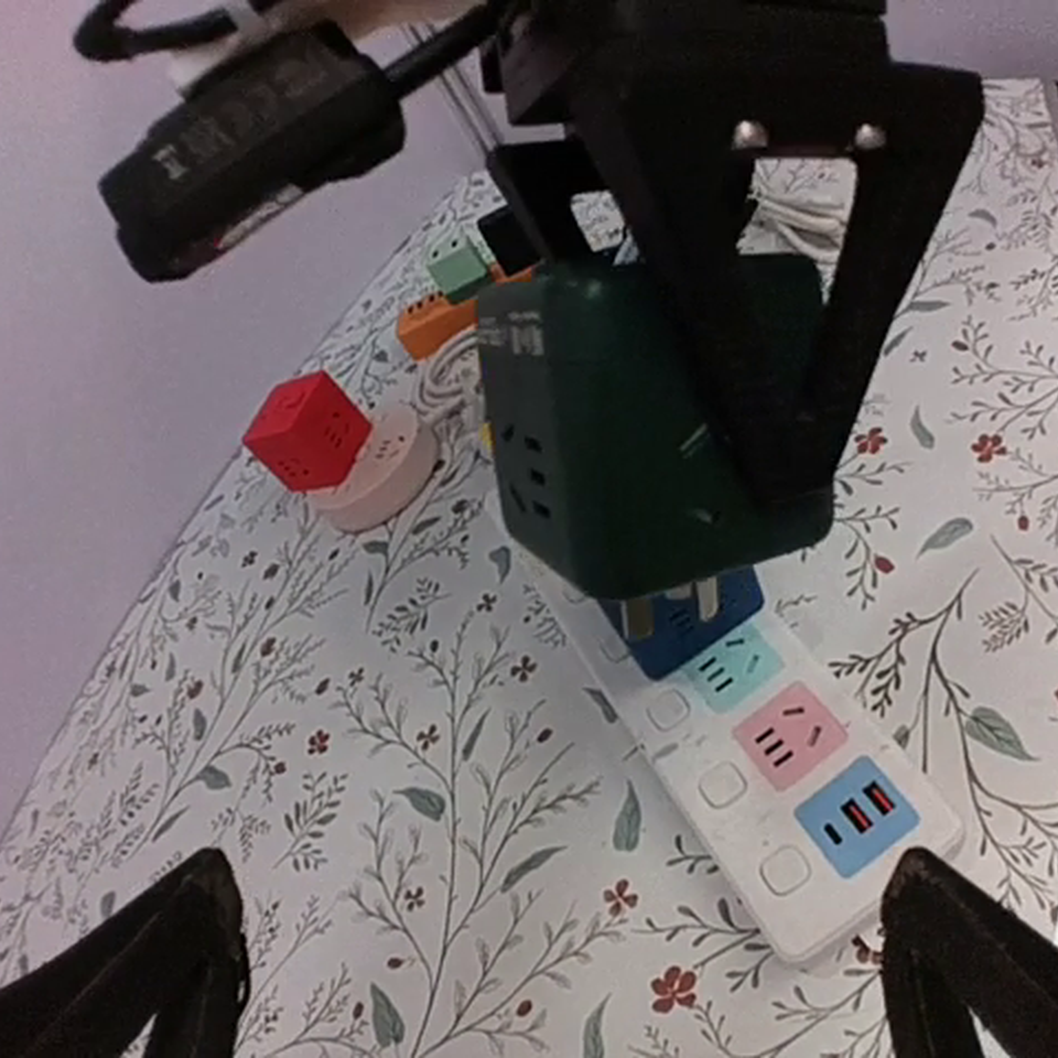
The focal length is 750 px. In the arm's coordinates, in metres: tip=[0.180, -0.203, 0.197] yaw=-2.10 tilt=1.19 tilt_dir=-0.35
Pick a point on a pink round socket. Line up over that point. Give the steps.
Pink round socket: at (397, 457)
Going straight down, the gripper lands at: (779, 994)
Offset right in the image: about -0.201 m
Offset up in the image: about 0.340 m
Image right, in the arm's axes = (cos(yaw), sin(yaw)) = (cos(-2.10), sin(-2.10)) = (-0.505, -0.863)
Image up, in the arm's axes = (-sin(yaw), cos(yaw)) = (0.863, -0.505)
Move = offset right * image right + offset up * image up = -0.201 * (-0.505, -0.863) + 0.340 * (0.863, -0.505) = (0.395, 0.002) m
Goal = tip + move = (0.180, -0.203) + (0.395, 0.002) = (0.575, -0.201) m
Length of the move = sqrt(0.395^2 + 0.002^2) = 0.395 m
Already lined up (within 0.02 m)? 0.395 >= 0.02, so no
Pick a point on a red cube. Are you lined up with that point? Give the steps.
Red cube: at (309, 430)
Going straight down, the gripper lands at: (779, 994)
Offset right in the image: about -0.245 m
Offset up in the image: about 0.342 m
Image right, in the arm's axes = (cos(yaw), sin(yaw)) = (cos(-2.10), sin(-2.10)) = (-0.505, -0.863)
Image up, in the arm's axes = (-sin(yaw), cos(yaw)) = (0.863, -0.505)
Move = offset right * image right + offset up * image up = -0.245 * (-0.505, -0.863) + 0.342 * (0.863, -0.505) = (0.419, 0.039) m
Goal = tip + move = (0.180, -0.203) + (0.419, 0.039) = (0.599, -0.164) m
Length of the move = sqrt(0.419^2 + 0.039^2) = 0.421 m
Lined up (within 0.02 m)? 0.421 >= 0.02, so no
